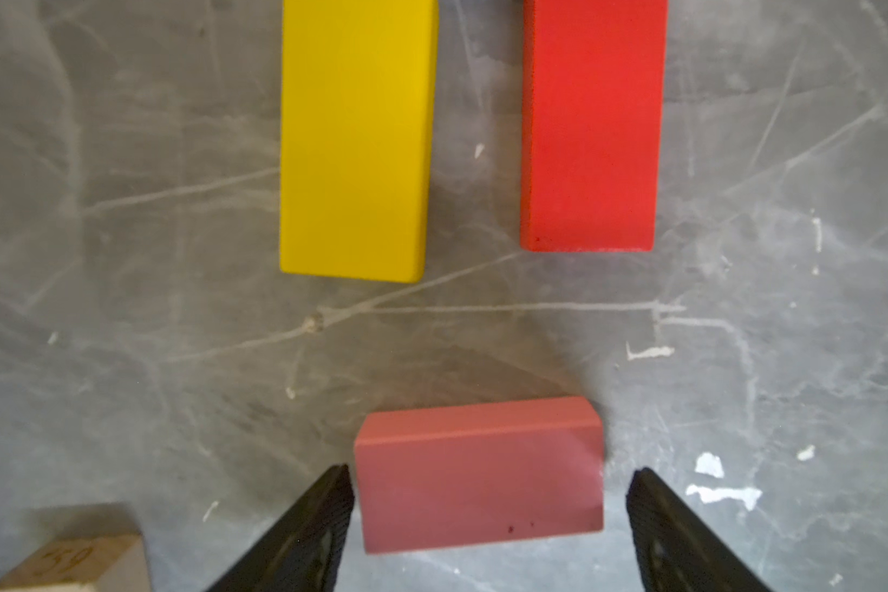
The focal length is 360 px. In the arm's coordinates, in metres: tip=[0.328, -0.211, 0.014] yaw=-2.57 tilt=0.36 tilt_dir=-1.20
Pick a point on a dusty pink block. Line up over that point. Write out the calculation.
Dusty pink block: pixel (478, 474)
Spot straight below the gripper: (484, 487)
Error right in the image ≈ -0.002 m
Error up in the image ≈ 0.008 m
Image right, in the arm's axes = (cos(yaw), sin(yaw)) = (cos(-2.57), sin(-2.57)) = (-0.841, -0.541)
Image up, in the arm's axes = (-sin(yaw), cos(yaw)) = (0.541, -0.841)
Move = error right × image right + error up × image up = -0.002 × (-0.841, -0.541) + 0.008 × (0.541, -0.841) = (0.006, -0.006) m
Goal = tip + move = (0.328, -0.211) + (0.006, -0.006) = (0.334, -0.217) m
Length of the move = √(0.006² + (-0.006)²) = 0.008 m
Lined up before the move (within 0.02 m)? 0.008 < 0.02, so yes
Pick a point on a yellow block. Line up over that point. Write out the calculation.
Yellow block: pixel (356, 124)
Spot straight below the gripper: (484, 487)
Error right in the image ≈ -0.027 m
Error up in the image ≈ 0.083 m
Image right, in the arm's axes = (cos(yaw), sin(yaw)) = (cos(-2.57), sin(-2.57)) = (-0.841, -0.541)
Image up, in the arm's axes = (-sin(yaw), cos(yaw)) = (0.541, -0.841)
Move = error right × image right + error up × image up = -0.027 × (-0.841, -0.541) + 0.083 × (0.541, -0.841) = (0.068, -0.055) m
Goal = tip + move = (0.328, -0.211) + (0.068, -0.055) = (0.396, -0.266) m
Length of the move = √(0.068² + (-0.055)²) = 0.087 m
Lined up before the move (within 0.02 m)? 0.087 ≥ 0.02, so no
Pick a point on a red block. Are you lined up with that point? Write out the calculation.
Red block: pixel (593, 109)
Spot straight below the gripper: (484, 487)
Error right in the image ≈ 0.023 m
Error up in the image ≈ 0.087 m
Image right, in the arm's axes = (cos(yaw), sin(yaw)) = (cos(-2.57), sin(-2.57)) = (-0.841, -0.541)
Image up, in the arm's axes = (-sin(yaw), cos(yaw)) = (0.541, -0.841)
Move = error right × image right + error up × image up = 0.023 × (-0.841, -0.541) + 0.087 × (0.541, -0.841) = (0.028, -0.086) m
Goal = tip + move = (0.328, -0.211) + (0.028, -0.086) = (0.356, -0.297) m
Length of the move = √(0.028² + (-0.086)²) = 0.090 m
Lined up (within 0.02 m)? 0.090 ≥ 0.02, so no
